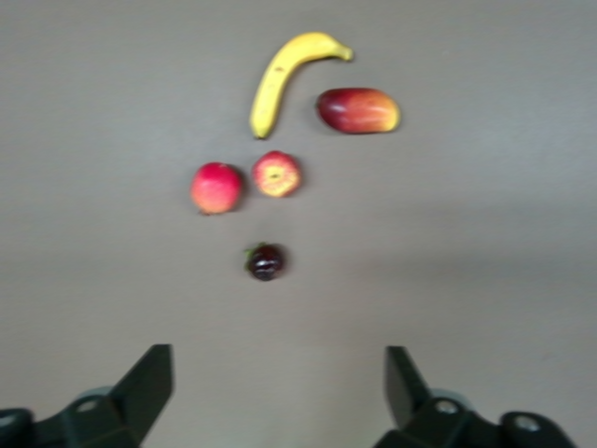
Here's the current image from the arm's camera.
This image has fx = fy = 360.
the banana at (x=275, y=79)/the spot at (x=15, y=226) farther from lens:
the spot at (x=15, y=226)
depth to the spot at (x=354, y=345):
637 mm
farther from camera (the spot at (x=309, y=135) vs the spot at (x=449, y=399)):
the spot at (x=309, y=135)
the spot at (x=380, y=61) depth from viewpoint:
557 mm
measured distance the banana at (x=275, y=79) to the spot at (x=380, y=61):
166 mm
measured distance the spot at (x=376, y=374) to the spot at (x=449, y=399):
575 mm
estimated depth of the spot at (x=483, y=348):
617 mm
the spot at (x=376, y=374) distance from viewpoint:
643 mm
